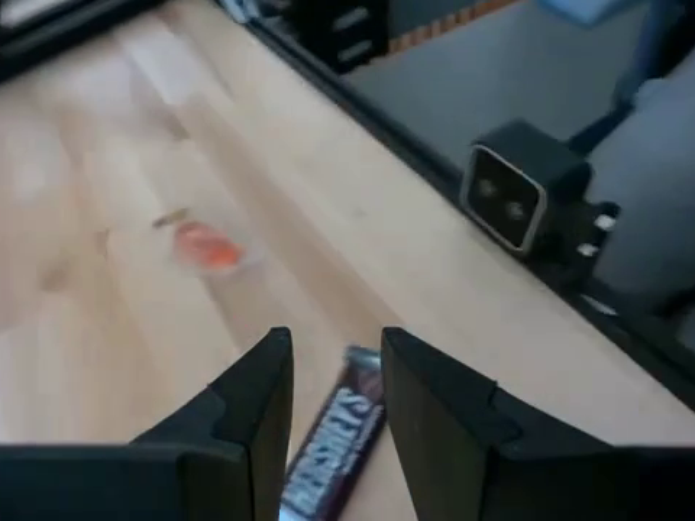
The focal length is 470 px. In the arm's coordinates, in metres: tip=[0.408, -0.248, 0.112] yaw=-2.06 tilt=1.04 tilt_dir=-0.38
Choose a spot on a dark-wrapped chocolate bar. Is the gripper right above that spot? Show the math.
Dark-wrapped chocolate bar: pixel (325, 469)
Spot straight below the gripper: (372, 472)
Error right in the picture ≈ -0.019 m
Error up in the picture ≈ 0.000 m
Picture right, in the arm's axes = (cos(yaw), sin(yaw)) = (cos(-2.06), sin(-2.06)) = (-0.470, -0.883)
Picture up, in the arm's axes = (-sin(yaw), cos(yaw)) = (0.883, -0.470)
Move = error right × picture right + error up × picture up = -0.019 × (-0.470, -0.883) + 0.000 × (0.883, -0.470) = (0.009, 0.017) m
Target = tip + move = (0.408, -0.248) + (0.009, 0.017) = (0.417, -0.231) m
Length of the move = √(0.009² + 0.017²) = 0.019 m
Lined up (within 0.02 m)? 0.019 < 0.02, so yes
